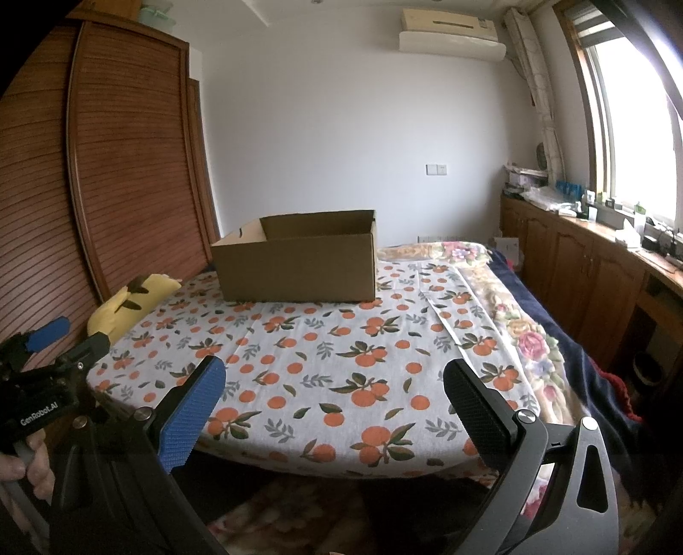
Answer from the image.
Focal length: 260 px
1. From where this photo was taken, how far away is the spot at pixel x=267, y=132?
188.3 cm
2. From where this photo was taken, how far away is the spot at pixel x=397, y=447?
20.4 cm
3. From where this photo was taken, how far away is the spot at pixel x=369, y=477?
20.1 cm
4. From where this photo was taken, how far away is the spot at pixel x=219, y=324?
43.4 cm
